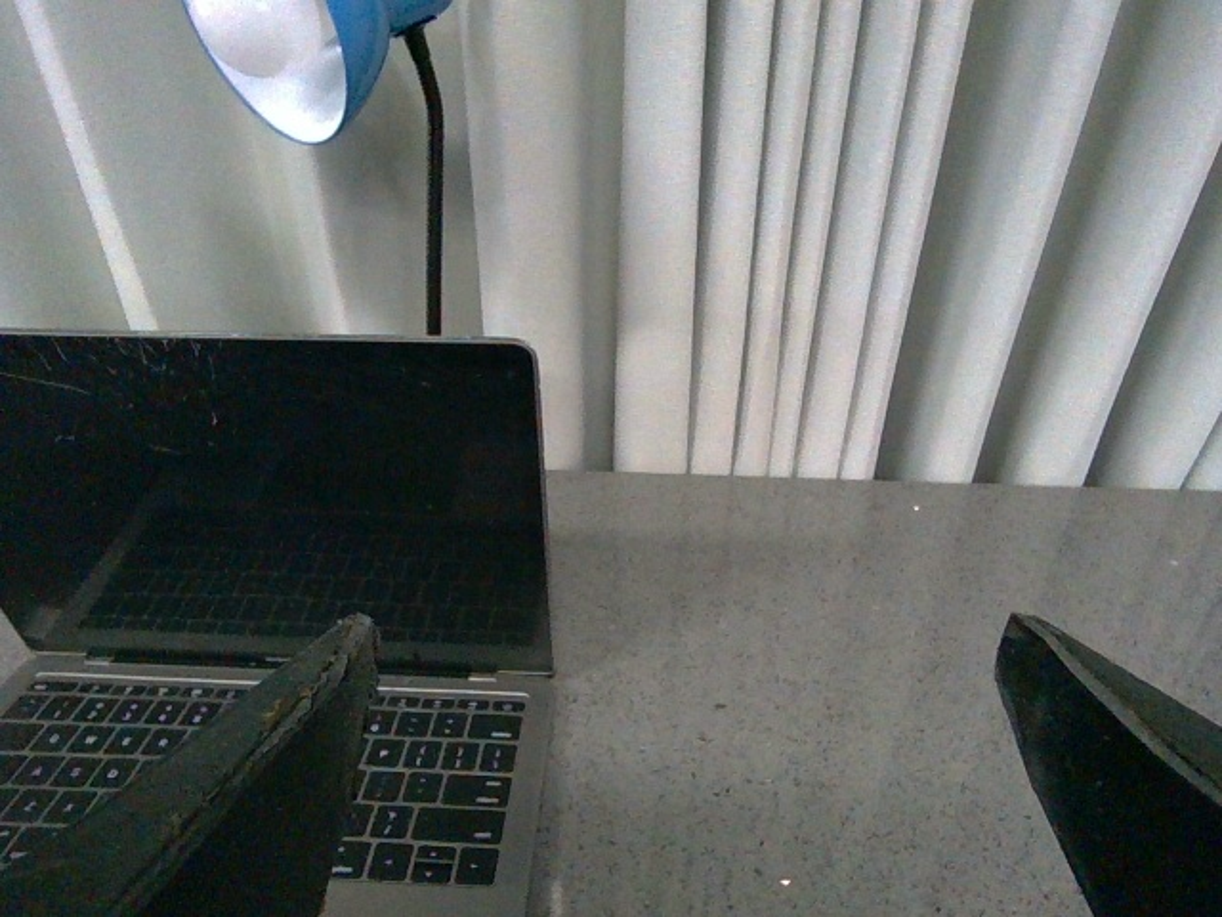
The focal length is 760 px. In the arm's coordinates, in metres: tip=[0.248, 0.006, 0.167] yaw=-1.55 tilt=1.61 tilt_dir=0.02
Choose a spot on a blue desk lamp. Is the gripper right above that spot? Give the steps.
Blue desk lamp: at (316, 67)
Where the gripper would land: below the image
Gap right in the image ≈ -0.153 m
Gap up in the image ≈ 0.333 m
Image right, in the arm's axes = (cos(yaw), sin(yaw)) = (cos(-1.55), sin(-1.55)) = (0.021, -1.000)
Image up, in the arm's axes = (-sin(yaw), cos(yaw)) = (1.000, 0.021)
Move = gap right × image right + gap up × image up = -0.153 × (0.021, -1.000) + 0.333 × (1.000, 0.021) = (0.330, 0.160) m
New position = tip + move = (0.248, 0.006) + (0.330, 0.160) = (0.578, 0.166) m
Length of the move = √(0.330² + 0.160²) = 0.367 m
Lined up (within 0.02 m)? 0.367 ≥ 0.02, so no
